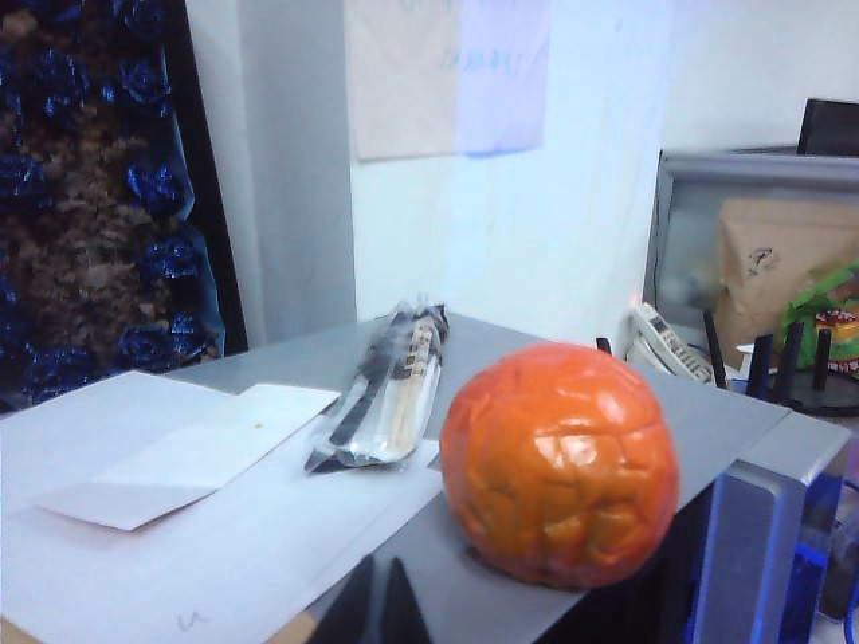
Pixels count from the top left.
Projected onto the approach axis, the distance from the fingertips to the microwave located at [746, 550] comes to 13.0 centimetres.
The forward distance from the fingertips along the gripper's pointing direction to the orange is 6.4 centimetres.
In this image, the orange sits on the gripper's right.
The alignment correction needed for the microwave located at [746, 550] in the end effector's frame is 14.6 centimetres to the right and 14.5 centimetres down.
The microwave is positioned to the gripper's right.
